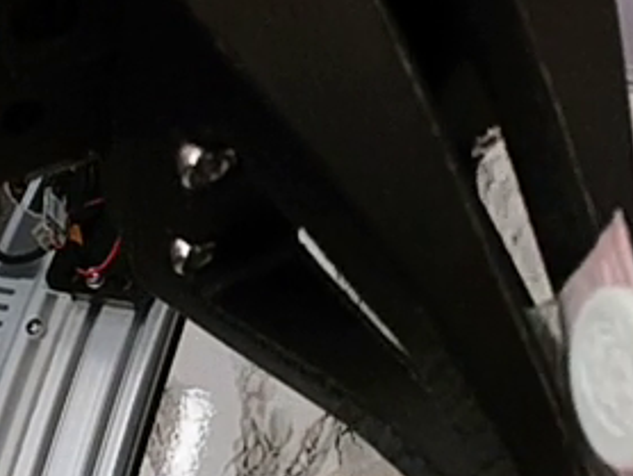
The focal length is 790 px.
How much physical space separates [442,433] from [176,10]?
0.188 feet

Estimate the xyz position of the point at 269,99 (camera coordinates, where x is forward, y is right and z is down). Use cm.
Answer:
(7.0, -0.4, -1.2)

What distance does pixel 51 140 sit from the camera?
10.8 cm

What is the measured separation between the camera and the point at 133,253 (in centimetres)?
11.3

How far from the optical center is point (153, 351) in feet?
1.431

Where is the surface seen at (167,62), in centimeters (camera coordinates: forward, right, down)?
(7.6, -1.5, -1.7)

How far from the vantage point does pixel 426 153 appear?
74 mm

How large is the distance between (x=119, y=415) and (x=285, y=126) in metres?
0.375

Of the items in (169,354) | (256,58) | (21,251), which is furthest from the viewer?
(21,251)

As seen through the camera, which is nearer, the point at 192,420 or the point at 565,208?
the point at 565,208

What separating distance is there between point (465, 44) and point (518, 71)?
0.011 metres

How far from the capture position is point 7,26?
0.075 metres

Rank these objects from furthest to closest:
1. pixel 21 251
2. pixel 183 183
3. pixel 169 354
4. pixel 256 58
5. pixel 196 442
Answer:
pixel 21 251 > pixel 169 354 > pixel 196 442 > pixel 183 183 > pixel 256 58

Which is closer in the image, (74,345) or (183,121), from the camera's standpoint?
(183,121)

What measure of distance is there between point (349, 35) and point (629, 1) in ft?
1.800

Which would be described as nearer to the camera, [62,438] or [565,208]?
[565,208]

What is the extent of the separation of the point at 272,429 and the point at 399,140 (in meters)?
0.351

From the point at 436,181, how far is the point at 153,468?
14.20 inches

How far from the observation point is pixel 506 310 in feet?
0.245

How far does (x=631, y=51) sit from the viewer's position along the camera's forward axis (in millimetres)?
579

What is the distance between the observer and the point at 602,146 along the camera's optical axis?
0.268 ft

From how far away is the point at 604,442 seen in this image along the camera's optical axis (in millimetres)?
72

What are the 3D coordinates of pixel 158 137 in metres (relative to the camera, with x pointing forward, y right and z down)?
(0.089, -0.018, -0.012)
